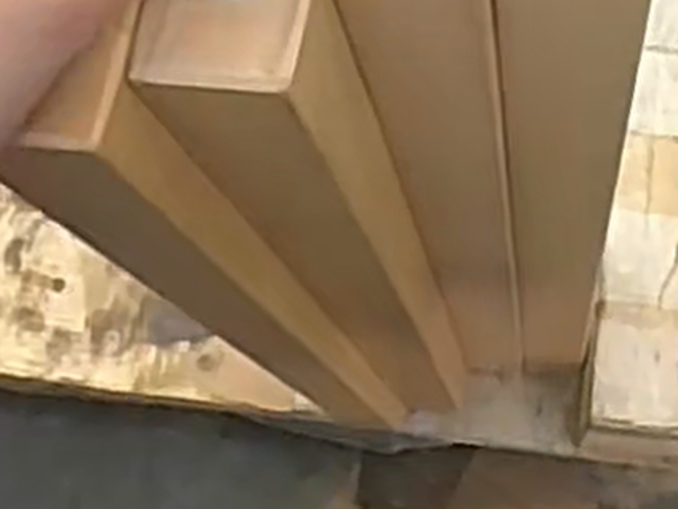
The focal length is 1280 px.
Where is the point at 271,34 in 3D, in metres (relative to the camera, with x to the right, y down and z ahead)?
(-0.010, -0.035, 0.202)

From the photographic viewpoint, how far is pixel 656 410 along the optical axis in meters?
0.56

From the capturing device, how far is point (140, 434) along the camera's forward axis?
151.8cm

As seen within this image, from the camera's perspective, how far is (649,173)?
1.972ft

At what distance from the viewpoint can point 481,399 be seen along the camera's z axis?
0.64m

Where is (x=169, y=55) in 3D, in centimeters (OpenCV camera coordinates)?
(-2.6, -3.1, 20.3)

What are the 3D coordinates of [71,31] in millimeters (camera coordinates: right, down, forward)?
(-37, -32, 184)

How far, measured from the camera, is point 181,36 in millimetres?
204

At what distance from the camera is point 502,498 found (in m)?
1.42

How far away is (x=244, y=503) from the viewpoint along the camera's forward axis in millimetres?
1455

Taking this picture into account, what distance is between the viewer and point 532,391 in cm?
63.8

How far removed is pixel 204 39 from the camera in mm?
204
